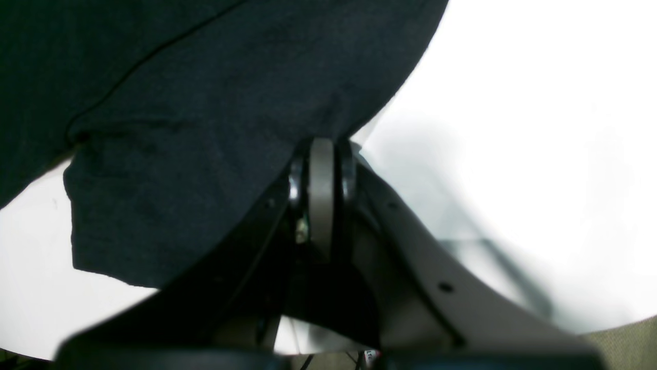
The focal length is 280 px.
<question>closer one? the surface at (442, 337) / the surface at (409, 232)</question>
<answer>The surface at (442, 337).</answer>
<question>Any idea how far the surface at (409, 232) is from the surface at (442, 337)?</question>
<answer>27 millimetres.</answer>
